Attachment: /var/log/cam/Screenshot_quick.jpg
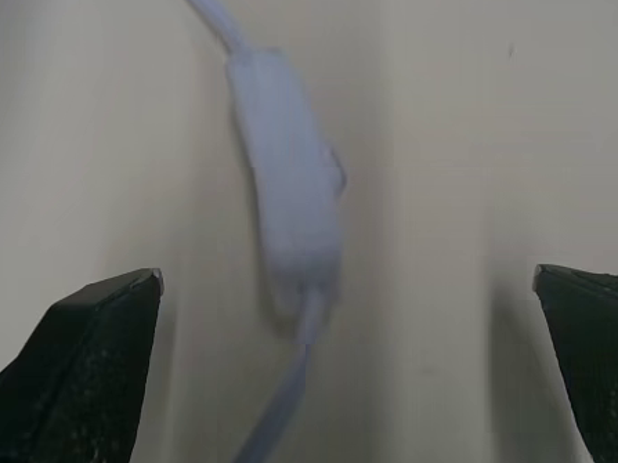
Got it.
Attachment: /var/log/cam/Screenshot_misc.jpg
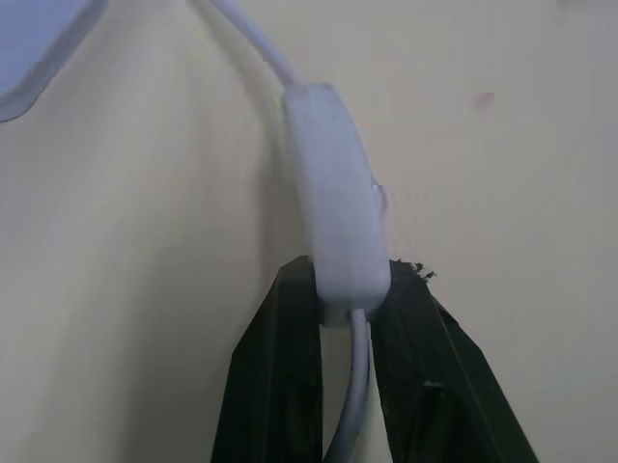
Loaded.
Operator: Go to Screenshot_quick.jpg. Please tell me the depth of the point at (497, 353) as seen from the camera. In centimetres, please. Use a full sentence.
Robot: As far as I can tell, the point at (497, 353) is 11.4 cm from the camera.
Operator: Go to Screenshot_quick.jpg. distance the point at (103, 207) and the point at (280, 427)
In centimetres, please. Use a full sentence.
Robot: The distance separating the point at (103, 207) and the point at (280, 427) is roughly 6.5 cm.
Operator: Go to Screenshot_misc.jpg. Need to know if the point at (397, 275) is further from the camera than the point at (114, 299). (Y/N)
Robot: N
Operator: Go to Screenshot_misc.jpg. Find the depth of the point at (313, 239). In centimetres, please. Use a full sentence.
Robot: The distance from the camera to the point at (313, 239) is 7.9 cm.
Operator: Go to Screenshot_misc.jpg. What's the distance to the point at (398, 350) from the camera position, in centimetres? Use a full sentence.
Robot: The point at (398, 350) lies at roughly 6.6 cm from the camera.
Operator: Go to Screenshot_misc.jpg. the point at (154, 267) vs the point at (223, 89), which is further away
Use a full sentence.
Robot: Of the pair the point at (154, 267) and the point at (223, 89), the one farther out is the point at (223, 89).
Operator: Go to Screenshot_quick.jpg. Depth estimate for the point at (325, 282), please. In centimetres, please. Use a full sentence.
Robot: The distance between the lens and the point at (325, 282) is 11.6 cm.
